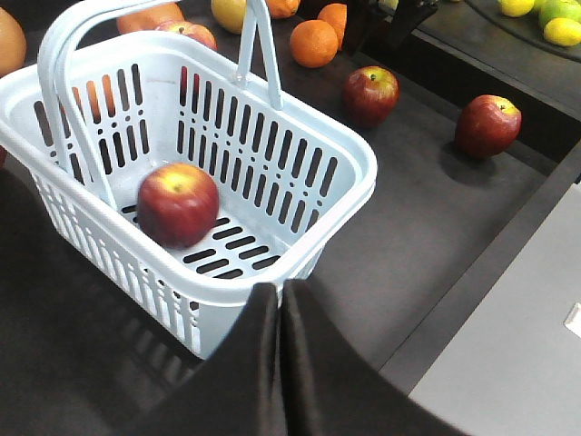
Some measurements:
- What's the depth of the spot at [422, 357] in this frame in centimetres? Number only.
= 34.0
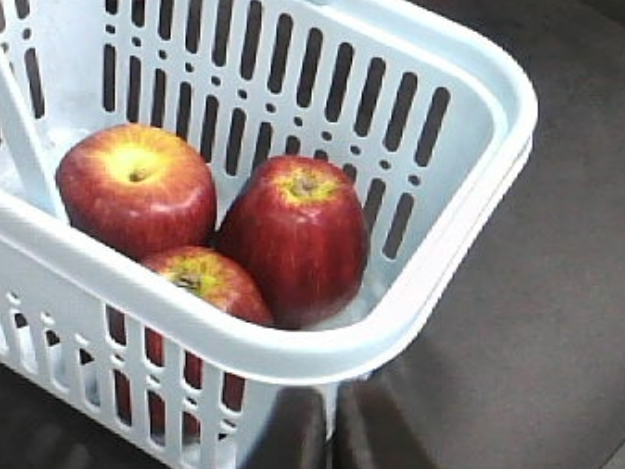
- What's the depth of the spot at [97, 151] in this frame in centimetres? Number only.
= 42.0
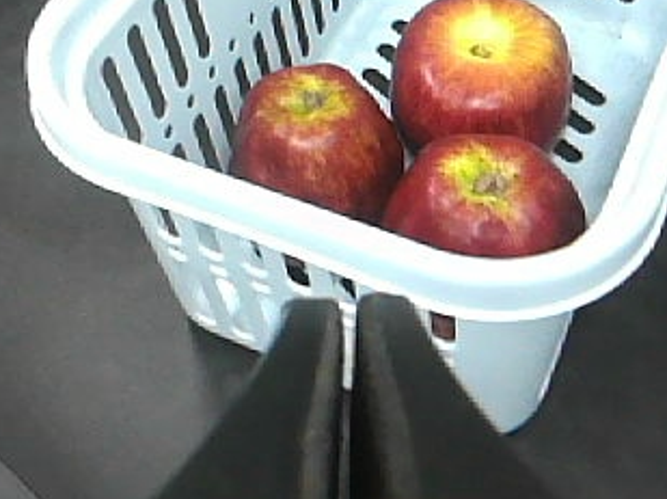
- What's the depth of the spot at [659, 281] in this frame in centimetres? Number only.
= 41.7
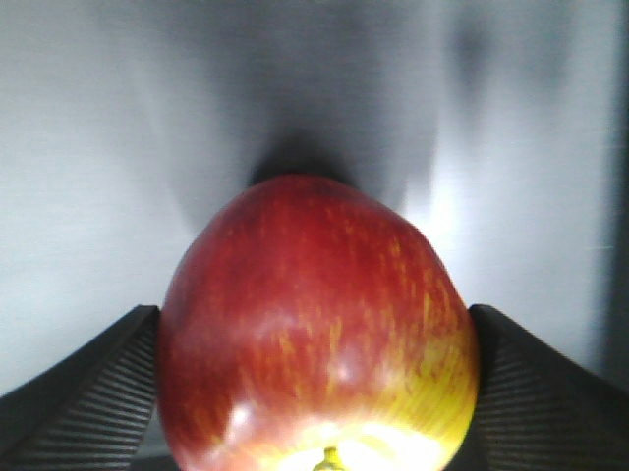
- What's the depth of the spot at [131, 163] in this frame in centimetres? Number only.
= 15.6
